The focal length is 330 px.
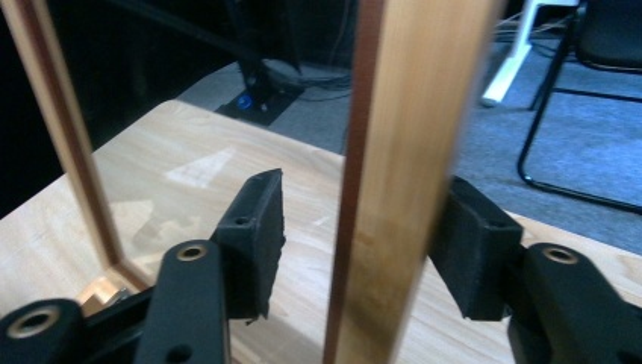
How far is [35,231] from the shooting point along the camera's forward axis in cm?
40.4

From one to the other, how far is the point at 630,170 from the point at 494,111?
0.452m

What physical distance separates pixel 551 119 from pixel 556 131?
0.064 m

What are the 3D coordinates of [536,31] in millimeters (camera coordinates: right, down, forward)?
(1003, -697, 1513)

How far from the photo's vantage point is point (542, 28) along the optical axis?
4.925 ft

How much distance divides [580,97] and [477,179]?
58.5 centimetres

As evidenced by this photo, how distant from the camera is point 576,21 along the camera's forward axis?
816mm

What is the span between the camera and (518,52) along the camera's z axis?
1.412 meters

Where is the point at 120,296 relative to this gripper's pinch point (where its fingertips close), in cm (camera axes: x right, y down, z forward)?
(-15.8, 7.9, 13.2)

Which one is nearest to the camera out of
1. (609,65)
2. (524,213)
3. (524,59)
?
(609,65)

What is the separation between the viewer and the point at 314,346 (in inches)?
10.34

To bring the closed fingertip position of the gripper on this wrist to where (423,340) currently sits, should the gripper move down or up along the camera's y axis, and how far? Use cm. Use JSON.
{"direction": "down", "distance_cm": 11.8}

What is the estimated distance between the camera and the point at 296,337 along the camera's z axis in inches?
10.63

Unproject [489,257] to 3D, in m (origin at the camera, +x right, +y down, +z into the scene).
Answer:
(0.038, 0.017, 0.073)

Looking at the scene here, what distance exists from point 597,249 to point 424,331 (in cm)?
16.8

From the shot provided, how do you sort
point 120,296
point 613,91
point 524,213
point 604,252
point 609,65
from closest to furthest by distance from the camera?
point 120,296, point 604,252, point 609,65, point 524,213, point 613,91

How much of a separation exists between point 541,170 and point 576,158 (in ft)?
0.416

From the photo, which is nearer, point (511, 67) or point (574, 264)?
point (574, 264)

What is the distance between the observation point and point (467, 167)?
1.117m

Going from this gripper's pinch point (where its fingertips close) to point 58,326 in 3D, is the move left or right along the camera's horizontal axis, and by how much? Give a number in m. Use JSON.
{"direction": "left", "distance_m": 0.051}

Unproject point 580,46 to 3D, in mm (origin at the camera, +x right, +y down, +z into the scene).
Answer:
(614, -319, 771)

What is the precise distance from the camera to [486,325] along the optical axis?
257 mm

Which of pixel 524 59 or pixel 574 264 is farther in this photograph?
pixel 524 59

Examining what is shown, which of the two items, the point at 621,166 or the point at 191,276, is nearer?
the point at 191,276

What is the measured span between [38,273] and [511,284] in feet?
1.520

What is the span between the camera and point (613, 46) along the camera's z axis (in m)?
0.727

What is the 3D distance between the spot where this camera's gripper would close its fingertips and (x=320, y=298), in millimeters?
203
